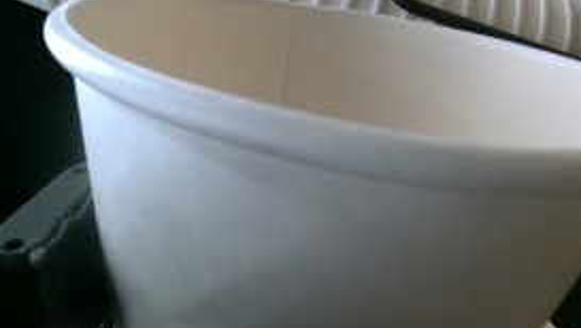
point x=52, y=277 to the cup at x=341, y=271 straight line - 4.2 cm.
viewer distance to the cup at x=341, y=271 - 4.8 cm.
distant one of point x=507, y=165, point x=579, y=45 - Point x=579, y=45.
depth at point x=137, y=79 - 4.4 cm.
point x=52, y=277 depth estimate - 6.3 cm.
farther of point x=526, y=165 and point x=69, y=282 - Point x=69, y=282.
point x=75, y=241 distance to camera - 6.8 cm.
